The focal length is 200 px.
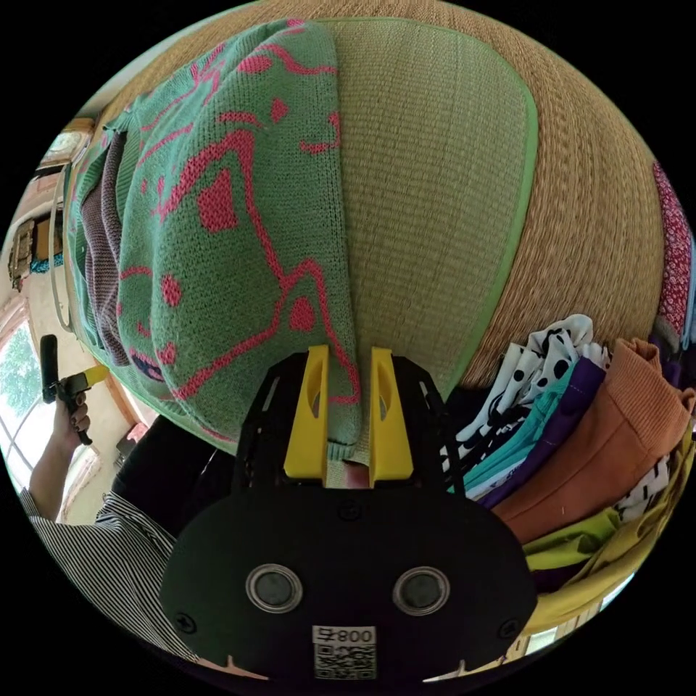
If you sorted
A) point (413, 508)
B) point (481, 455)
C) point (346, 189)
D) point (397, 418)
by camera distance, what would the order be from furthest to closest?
point (481, 455), point (346, 189), point (397, 418), point (413, 508)

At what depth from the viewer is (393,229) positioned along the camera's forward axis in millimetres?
126

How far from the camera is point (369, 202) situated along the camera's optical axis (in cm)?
11.9

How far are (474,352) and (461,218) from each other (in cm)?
11.2

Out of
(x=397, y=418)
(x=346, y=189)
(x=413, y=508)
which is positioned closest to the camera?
(x=413, y=508)

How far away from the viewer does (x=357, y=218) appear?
126 mm

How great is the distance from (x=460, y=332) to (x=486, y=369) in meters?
0.052

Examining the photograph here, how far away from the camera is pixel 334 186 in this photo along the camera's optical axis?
0.111 meters

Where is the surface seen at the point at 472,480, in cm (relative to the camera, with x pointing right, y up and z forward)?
(12.7, -13.2, 16.6)

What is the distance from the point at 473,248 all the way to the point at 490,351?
92 mm

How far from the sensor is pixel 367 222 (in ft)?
0.415

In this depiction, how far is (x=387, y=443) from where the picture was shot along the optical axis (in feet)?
0.225

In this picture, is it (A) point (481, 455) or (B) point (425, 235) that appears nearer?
(B) point (425, 235)

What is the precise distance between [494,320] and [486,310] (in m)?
0.014

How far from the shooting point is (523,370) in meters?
0.137

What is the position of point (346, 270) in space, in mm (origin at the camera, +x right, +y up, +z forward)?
(-3, 61, 141)

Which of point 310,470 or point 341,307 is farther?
point 341,307

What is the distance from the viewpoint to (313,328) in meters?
0.153

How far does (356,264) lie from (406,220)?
49mm

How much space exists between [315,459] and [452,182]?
179mm

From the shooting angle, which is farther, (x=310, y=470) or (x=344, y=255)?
(x=344, y=255)

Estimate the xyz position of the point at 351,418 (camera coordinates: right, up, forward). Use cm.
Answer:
(0.0, -6.7, 20.5)

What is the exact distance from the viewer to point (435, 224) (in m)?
0.119
